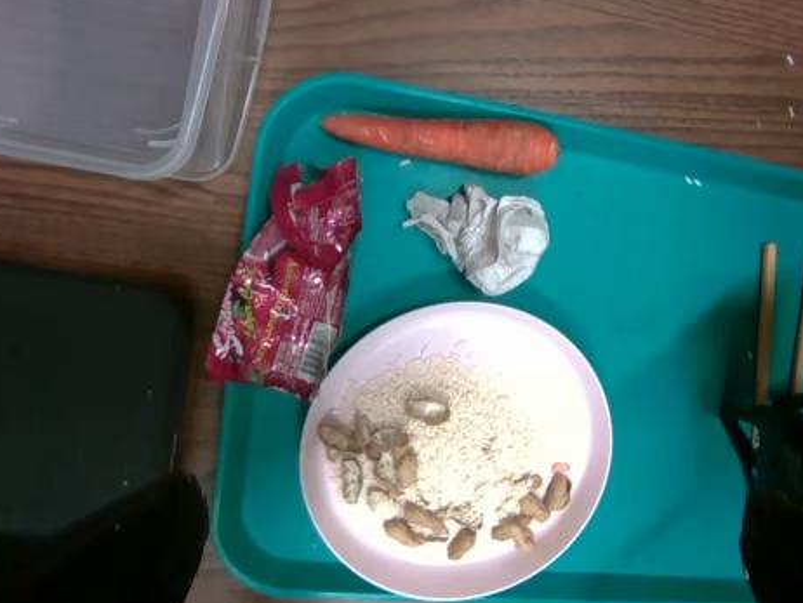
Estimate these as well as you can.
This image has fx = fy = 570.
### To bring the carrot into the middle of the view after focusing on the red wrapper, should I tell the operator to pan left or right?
Right

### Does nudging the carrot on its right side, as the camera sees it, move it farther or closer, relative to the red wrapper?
Closer

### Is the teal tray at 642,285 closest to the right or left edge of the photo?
Right

